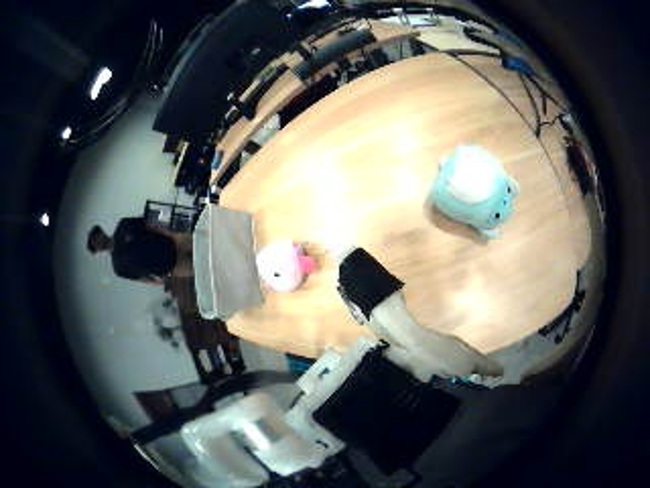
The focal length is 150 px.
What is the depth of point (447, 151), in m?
0.206
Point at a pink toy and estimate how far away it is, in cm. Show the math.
Location: (285, 265)
Edge pixels: (265, 247), (302, 284)
Apparent size = √((302 − 265)² + (284 − 247)²) = 52 px
Physical size ≈ 11.5 cm
Depth = focal length × physical size / apparent size = 150 × 11.5 / 52 = 33.2 cm
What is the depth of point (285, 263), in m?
0.303
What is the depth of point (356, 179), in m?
0.312
